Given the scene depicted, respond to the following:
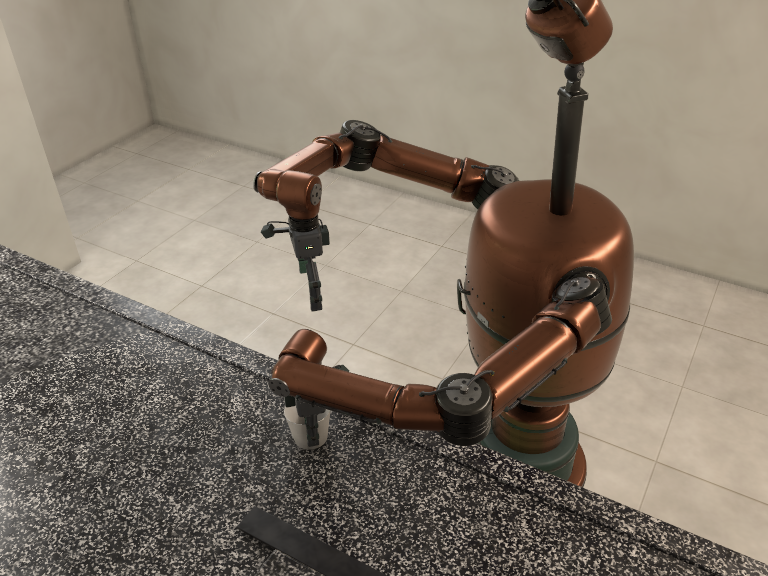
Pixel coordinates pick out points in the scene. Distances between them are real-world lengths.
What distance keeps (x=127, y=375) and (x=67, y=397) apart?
149 millimetres

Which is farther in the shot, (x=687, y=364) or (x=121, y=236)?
(x=121, y=236)

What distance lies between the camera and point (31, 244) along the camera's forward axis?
3521 millimetres

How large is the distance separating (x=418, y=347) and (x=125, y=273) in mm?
1603

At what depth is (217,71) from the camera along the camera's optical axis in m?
4.585

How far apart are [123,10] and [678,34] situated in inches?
133.33

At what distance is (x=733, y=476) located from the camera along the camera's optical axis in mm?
2680

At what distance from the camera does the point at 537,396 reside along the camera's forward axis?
69.26 inches

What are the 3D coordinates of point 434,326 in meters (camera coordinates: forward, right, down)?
(3.375, 0.236, 0.180)

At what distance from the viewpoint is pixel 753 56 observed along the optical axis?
3006 millimetres

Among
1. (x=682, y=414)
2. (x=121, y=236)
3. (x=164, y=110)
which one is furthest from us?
(x=164, y=110)

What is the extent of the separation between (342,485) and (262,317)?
76.59 inches

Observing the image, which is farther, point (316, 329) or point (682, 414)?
point (316, 329)

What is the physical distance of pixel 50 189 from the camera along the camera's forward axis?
3.522 m

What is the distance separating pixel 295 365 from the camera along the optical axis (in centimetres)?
138.5

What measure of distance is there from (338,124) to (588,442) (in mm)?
2427

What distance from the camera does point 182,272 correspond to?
12.267 ft

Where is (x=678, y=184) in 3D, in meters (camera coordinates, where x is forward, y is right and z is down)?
(3.463, 1.410, -0.495)

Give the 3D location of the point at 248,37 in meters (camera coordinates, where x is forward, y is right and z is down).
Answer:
(4.308, -0.807, -1.491)

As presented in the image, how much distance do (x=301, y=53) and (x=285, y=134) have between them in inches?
22.72

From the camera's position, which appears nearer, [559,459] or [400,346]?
[559,459]

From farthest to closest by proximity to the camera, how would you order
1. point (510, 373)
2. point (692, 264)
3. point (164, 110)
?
point (164, 110) > point (692, 264) > point (510, 373)

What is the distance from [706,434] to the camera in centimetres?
284.0
